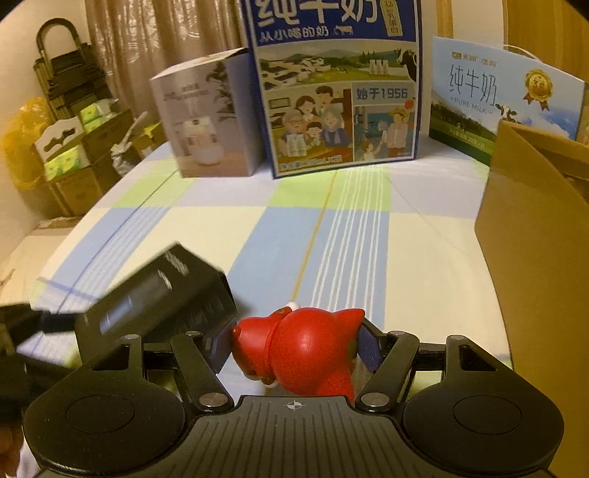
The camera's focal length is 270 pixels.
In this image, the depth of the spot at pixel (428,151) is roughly 40.7 cm.
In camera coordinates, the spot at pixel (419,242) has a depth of 26.0 cm.
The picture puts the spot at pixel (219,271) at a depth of 19.7 cm.
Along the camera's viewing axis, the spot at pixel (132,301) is 17.9 cm out.
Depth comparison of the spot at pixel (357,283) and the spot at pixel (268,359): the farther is the spot at pixel (357,283).
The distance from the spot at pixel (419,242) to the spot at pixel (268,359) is 21.1 cm.
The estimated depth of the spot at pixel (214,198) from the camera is 36.9 cm.
